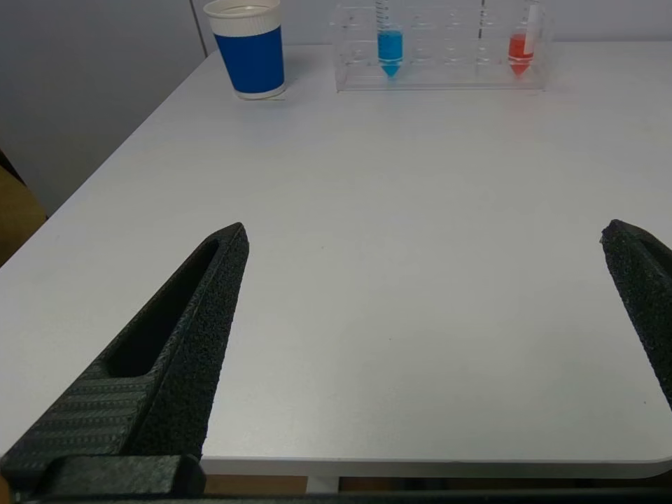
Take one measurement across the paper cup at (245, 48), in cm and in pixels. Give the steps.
Physical size ≈ 6.4 cm
Endpoints: (220, 50), (281, 46)
Apparent size = √((281 − 220)² + (50 − 46)²) = 61 px
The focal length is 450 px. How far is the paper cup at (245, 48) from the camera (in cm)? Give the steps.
Depth = focal length × physical size / apparent size = 450 × 6.4 / 61 = 47.2 cm
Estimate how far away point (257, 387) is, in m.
0.24
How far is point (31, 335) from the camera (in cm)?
26.5
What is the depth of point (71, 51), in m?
0.69
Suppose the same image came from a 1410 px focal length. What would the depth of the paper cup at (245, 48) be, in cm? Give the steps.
Depth = focal length × physical size / apparent size = 1410 × 6.4 / 61 = 147.9 cm
